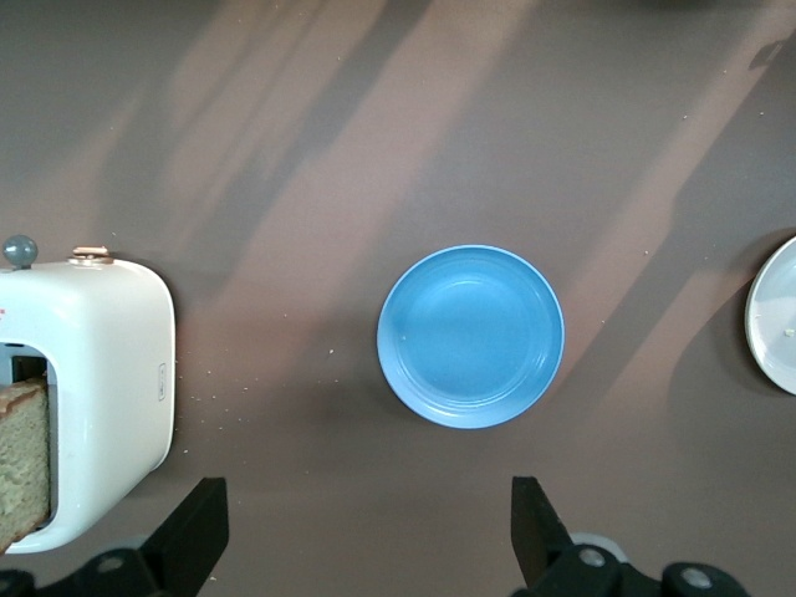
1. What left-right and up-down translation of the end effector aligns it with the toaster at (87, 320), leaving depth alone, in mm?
left: 229mm, up: 32mm
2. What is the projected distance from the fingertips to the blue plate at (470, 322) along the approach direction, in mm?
367mm
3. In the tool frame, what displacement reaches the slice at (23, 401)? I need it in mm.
left: 264mm, down: 24mm, forward: 179mm
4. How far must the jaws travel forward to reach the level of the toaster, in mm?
202mm
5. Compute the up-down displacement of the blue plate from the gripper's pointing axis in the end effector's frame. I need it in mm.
up: 9mm
